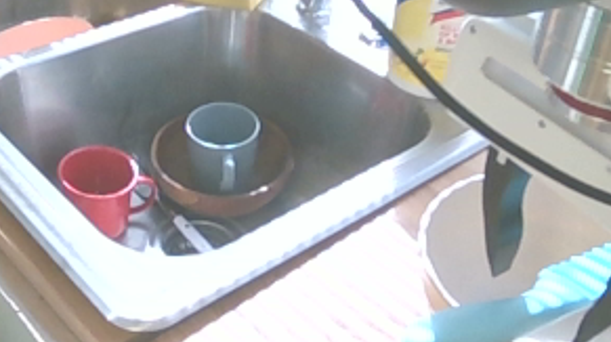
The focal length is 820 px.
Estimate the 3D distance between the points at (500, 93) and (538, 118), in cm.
2.8
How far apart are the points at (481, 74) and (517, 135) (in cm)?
4.0
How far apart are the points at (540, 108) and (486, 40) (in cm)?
4.9
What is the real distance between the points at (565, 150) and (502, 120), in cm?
4.4
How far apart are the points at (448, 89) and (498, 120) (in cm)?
4.2
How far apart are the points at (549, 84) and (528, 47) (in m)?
0.023
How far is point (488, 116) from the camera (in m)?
0.475
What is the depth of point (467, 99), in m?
0.487
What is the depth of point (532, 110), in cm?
44.3
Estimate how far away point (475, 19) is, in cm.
46.1
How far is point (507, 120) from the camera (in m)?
0.463
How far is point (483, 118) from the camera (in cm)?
47.9
